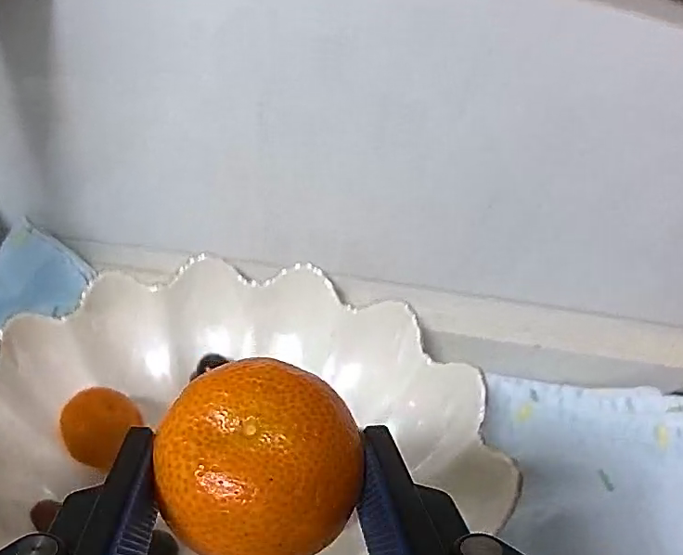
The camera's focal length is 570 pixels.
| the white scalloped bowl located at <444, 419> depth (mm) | 280 |
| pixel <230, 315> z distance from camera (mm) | 341 |
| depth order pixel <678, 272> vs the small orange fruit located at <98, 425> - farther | pixel <678, 272> |
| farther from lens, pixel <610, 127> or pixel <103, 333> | pixel <103, 333> |
